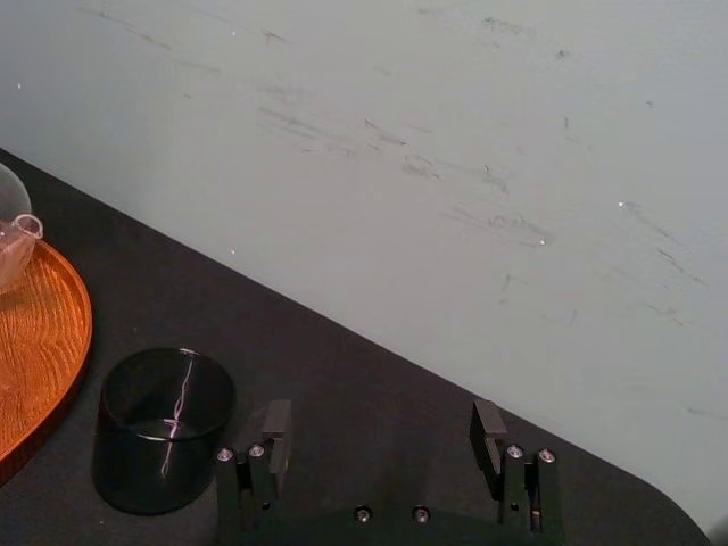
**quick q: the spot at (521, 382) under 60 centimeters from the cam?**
Yes.

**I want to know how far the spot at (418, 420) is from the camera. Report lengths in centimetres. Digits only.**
37.3

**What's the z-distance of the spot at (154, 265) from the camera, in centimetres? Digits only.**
42.6

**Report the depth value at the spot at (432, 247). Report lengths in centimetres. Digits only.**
41.1

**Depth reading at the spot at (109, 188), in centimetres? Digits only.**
48.8

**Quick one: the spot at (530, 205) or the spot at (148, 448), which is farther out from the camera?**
spot at (530, 205)

